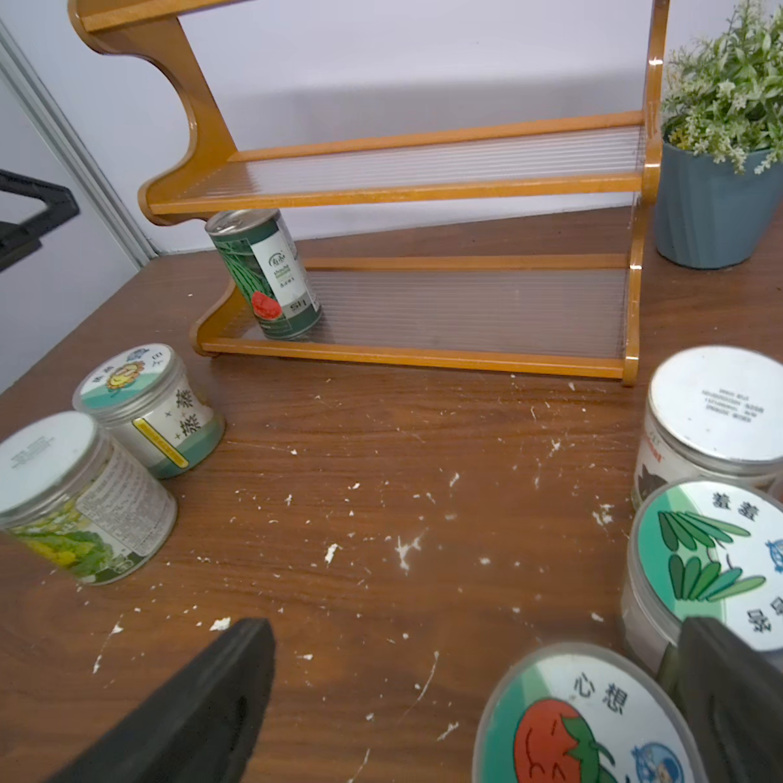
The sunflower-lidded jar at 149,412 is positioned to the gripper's left.
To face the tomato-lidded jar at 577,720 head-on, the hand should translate 4.7 centimetres right and 10.0 centimetres down.
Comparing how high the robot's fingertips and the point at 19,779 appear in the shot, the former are higher.
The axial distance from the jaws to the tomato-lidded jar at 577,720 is 4.0 centimetres.
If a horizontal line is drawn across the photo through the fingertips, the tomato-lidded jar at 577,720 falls below it.
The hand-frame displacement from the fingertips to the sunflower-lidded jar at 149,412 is 26.3 centimetres left, 9.0 centimetres down and 26.0 centimetres forward.
